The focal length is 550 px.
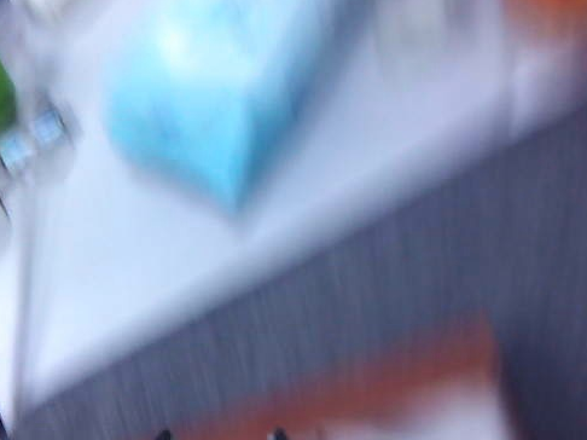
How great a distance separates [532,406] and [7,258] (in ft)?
1.09

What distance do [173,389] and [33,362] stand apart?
0.12m

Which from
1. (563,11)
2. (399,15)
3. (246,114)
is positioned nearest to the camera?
(563,11)

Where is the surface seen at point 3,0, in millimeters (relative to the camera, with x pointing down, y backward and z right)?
(-218, -541, -289)

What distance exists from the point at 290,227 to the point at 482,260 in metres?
0.11

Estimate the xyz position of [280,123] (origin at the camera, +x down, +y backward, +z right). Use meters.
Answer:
(-0.054, -0.307, -0.007)

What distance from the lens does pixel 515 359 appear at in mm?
204

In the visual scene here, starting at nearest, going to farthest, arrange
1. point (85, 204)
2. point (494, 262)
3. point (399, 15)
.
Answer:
1. point (494, 262)
2. point (399, 15)
3. point (85, 204)

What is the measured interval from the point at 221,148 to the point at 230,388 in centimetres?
12.7

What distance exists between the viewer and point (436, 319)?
22.2 cm

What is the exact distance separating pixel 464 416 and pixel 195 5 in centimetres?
28.1

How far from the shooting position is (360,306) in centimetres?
23.7

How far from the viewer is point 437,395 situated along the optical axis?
178mm

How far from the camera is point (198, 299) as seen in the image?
0.30 m

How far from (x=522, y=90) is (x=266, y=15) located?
0.14 meters

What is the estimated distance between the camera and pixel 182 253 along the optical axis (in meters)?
0.32

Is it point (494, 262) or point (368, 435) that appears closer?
point (368, 435)

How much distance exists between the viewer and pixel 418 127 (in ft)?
0.96

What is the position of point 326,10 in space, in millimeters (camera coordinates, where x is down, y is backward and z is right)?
(-118, -313, 19)

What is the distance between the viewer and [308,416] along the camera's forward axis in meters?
0.19

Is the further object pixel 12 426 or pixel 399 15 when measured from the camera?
pixel 399 15

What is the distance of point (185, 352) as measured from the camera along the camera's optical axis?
0.26m

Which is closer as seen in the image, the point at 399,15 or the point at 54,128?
the point at 399,15
